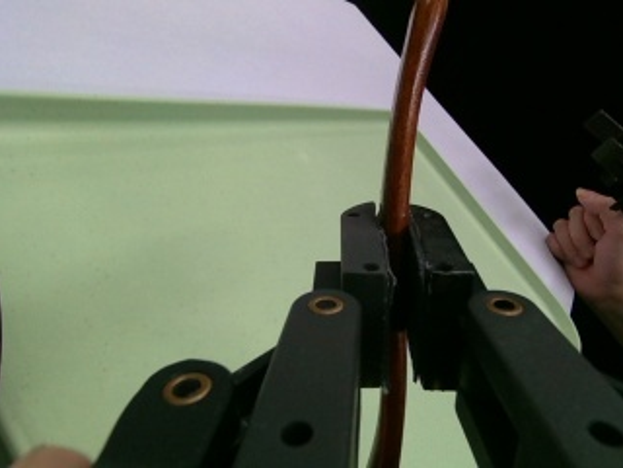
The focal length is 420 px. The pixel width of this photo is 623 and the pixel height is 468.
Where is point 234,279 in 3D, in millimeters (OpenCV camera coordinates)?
(-32, 19, 179)

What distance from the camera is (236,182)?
0.709 feet

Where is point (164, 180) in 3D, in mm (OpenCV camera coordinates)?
(-63, -23, 188)

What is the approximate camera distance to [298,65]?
35.8cm

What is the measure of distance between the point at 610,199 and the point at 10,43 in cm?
51.6

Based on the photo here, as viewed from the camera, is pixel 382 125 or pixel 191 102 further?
pixel 382 125

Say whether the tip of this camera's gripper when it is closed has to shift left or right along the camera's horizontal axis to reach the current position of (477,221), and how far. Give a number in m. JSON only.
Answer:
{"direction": "right", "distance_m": 0.135}

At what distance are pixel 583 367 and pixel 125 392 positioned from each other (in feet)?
0.401

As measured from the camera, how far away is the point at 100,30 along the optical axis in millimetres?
225

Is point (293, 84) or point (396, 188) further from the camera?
point (293, 84)

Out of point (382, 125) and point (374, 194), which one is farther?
point (382, 125)

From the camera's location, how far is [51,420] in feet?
0.379

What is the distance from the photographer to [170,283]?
160 mm

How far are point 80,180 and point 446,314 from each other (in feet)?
0.473

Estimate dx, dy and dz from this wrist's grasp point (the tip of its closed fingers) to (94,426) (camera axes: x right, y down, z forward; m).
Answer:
(-0.079, 0.051, 0.010)

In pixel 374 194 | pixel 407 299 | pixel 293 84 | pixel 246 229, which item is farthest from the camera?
pixel 293 84

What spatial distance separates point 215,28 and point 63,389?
261 millimetres

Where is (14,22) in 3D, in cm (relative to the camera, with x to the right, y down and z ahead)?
(-12.8, -9.2, 19.4)

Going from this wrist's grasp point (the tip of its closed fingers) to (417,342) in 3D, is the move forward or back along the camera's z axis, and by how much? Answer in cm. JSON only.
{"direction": "back", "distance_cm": 2.7}

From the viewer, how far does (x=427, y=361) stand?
82 mm

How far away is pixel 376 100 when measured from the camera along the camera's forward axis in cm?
42.8

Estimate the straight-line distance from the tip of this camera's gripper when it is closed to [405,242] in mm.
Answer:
14

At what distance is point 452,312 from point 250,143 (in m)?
0.186

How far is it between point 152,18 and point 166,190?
0.456 ft

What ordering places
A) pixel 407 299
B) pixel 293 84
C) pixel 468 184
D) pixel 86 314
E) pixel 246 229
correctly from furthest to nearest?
pixel 468 184 > pixel 293 84 > pixel 246 229 > pixel 86 314 > pixel 407 299

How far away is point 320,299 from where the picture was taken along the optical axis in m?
0.077

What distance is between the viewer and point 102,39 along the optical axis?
0.729 ft
